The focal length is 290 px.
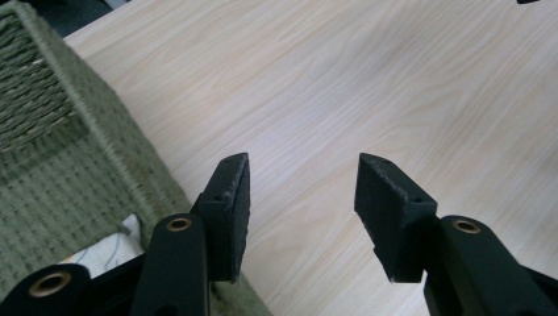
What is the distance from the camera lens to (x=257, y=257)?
24.6cm

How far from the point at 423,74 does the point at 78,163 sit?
369 mm

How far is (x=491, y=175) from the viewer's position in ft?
0.890

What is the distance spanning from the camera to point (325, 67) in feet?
1.050

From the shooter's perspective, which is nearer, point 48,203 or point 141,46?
point 48,203

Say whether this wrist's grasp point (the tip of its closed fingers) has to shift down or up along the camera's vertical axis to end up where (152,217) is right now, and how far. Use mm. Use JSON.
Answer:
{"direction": "down", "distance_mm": 22}

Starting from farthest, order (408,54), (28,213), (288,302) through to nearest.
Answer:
(408,54) > (28,213) > (288,302)

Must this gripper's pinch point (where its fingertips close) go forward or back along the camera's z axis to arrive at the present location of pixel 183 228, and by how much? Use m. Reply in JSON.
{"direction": "back", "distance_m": 0.042}

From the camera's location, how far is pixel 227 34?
0.340 m

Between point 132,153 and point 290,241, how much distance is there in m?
0.146

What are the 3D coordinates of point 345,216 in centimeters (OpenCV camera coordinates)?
(6.0, 5.3, 25.8)

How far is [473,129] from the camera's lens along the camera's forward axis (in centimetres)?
29.0

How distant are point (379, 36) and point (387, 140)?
0.448ft

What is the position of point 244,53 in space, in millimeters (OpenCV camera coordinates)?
(-40, -121, 329)

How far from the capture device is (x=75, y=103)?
16.4 centimetres

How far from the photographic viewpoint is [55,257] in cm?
24.1

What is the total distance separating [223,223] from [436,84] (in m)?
0.315

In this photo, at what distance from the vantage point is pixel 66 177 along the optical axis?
0.268 meters

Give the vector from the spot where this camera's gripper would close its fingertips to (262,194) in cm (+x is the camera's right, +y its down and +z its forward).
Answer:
(-2.5, 2.6, 15.3)

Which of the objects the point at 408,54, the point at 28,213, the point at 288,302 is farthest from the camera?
the point at 408,54

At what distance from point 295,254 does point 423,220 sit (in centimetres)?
19.4

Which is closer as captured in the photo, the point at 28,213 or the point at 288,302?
the point at 288,302

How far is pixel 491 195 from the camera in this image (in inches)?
10.40

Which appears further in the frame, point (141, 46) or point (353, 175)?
point (141, 46)

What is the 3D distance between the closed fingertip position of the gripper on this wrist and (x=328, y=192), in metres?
0.159

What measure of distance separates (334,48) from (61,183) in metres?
0.315

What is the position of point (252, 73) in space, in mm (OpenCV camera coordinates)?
(-30, -95, 319)
